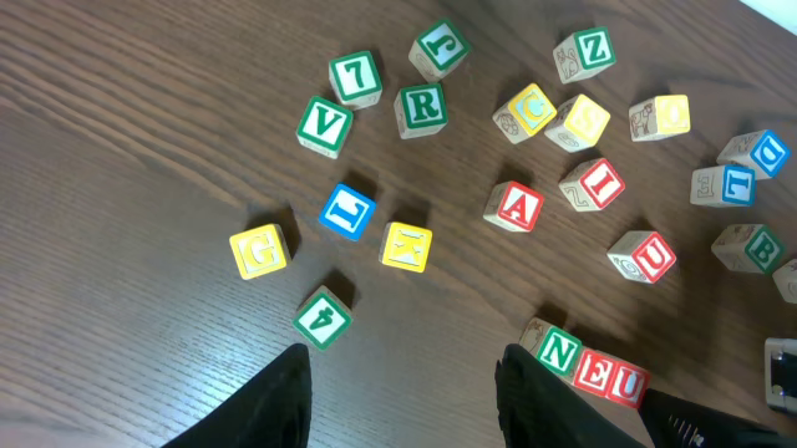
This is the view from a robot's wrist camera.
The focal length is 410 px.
Ignore everything else; how wide is the yellow-topped cube at pixel (524, 116)? Use cm. Number only.

3.9

Please give distance of the red-lettered wooden cube at pixel (513, 207) from the yellow-topped cube at pixel (524, 116). Use cm. Number only.

6.7

How wide is the yellow cube at pixel (258, 244), for grasping purposes? Use cm. Number only.

3.3

Let's figure out how wide the red-lettered wooden cube at pixel (513, 207) is. Use cm. Number only.

3.6

